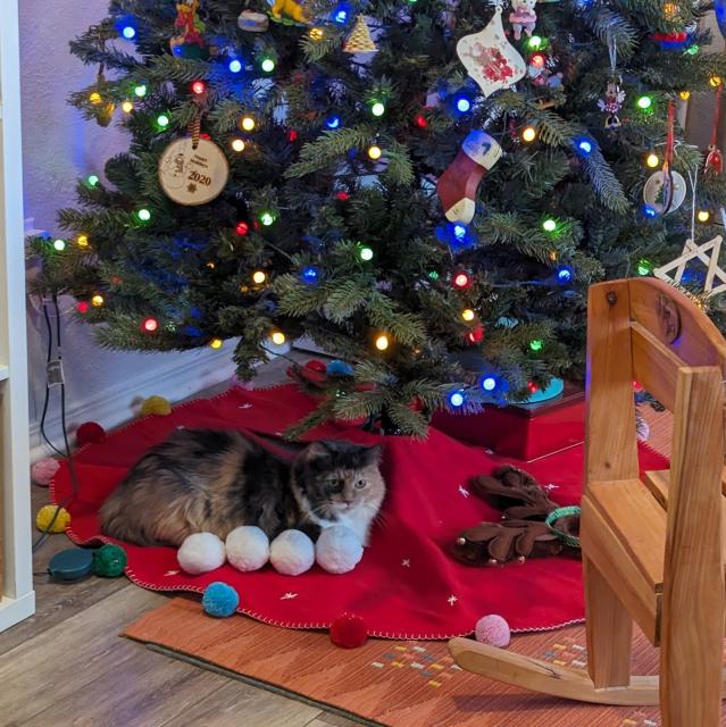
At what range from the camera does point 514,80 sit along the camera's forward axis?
2.01 metres

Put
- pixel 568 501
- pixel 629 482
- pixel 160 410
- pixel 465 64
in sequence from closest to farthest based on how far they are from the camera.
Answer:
pixel 629 482 → pixel 465 64 → pixel 568 501 → pixel 160 410

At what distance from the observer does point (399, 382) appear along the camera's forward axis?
2.20 meters

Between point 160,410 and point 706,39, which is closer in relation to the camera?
point 706,39

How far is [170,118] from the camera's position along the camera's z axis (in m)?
2.23

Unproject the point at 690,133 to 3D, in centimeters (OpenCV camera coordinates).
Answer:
(107, -75, 358)

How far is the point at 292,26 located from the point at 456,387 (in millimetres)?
792

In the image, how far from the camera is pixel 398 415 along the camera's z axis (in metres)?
2.11

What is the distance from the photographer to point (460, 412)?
8.88 feet

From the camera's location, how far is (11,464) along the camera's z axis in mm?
1891

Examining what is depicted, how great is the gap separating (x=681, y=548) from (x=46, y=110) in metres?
1.92

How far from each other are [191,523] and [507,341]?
0.73 meters

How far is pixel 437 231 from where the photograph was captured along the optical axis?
218cm

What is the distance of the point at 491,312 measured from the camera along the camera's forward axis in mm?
2283

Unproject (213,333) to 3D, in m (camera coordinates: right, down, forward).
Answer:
(-0.32, -0.06, 2.35)

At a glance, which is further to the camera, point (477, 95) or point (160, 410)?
point (160, 410)

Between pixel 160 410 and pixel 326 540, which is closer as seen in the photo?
pixel 326 540

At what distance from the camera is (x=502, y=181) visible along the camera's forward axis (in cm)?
225

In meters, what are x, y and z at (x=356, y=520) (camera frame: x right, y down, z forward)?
(-0.01, 0.31, 2.20)

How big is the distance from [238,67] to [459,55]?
1.51 ft

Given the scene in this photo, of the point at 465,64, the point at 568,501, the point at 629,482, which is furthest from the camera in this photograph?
the point at 568,501

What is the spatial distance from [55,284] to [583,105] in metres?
1.20

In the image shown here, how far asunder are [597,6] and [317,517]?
44.5 inches
